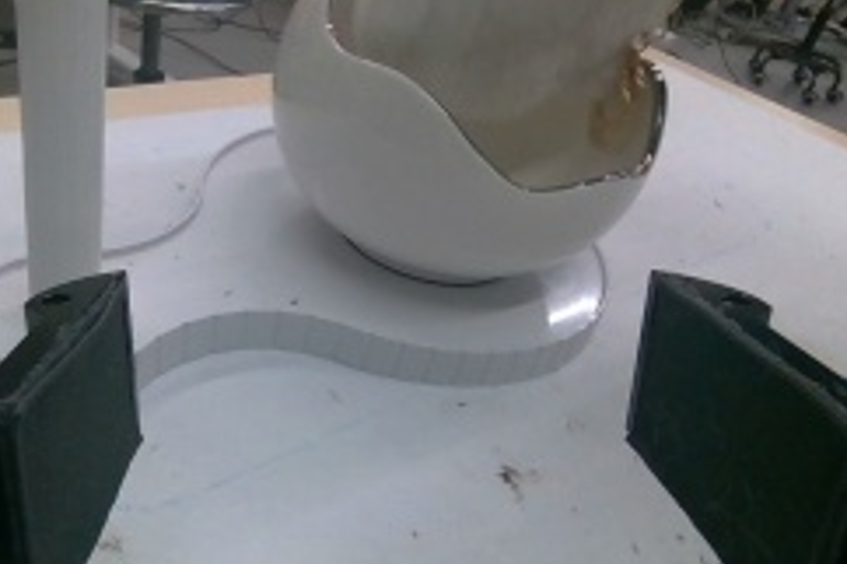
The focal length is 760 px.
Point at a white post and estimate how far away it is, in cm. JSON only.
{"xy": [75, 61], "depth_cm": 17.7}
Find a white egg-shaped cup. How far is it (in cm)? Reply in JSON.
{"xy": [397, 180], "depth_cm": 23.1}
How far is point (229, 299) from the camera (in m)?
0.248
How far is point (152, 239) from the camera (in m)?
0.266
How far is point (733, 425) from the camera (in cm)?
8.6
